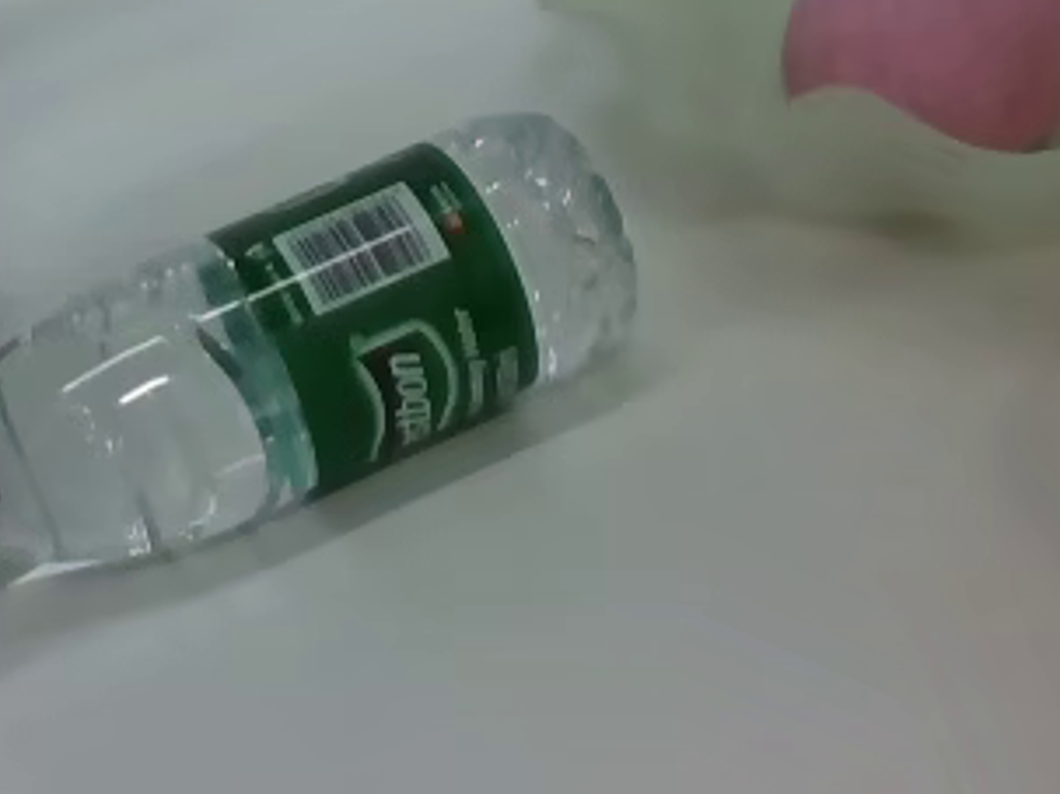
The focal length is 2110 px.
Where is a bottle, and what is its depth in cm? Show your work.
Pixel: (376, 316)
Edge pixels: (209, 238), (319, 495)
Apparent size = sqrt((319 - 209)**2 + (495 - 238)**2) = 280 px
Physical size ~ 5.9 cm
Distance from the camera = focal length * physical size / apparent size = 2110 * 5.9 / 280 = 44.5 cm
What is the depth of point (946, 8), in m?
0.473
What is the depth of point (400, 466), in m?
0.469
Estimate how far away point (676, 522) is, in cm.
43.5
